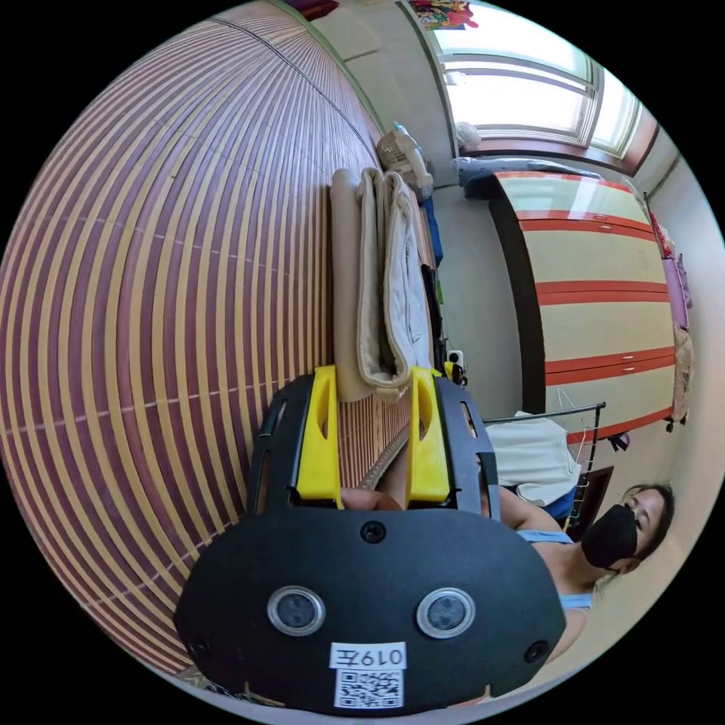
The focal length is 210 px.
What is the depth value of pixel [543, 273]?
1.24 m
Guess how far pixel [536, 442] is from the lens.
1.01 m
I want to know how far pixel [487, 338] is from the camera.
2.12 m
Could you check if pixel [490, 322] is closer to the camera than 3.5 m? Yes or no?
yes
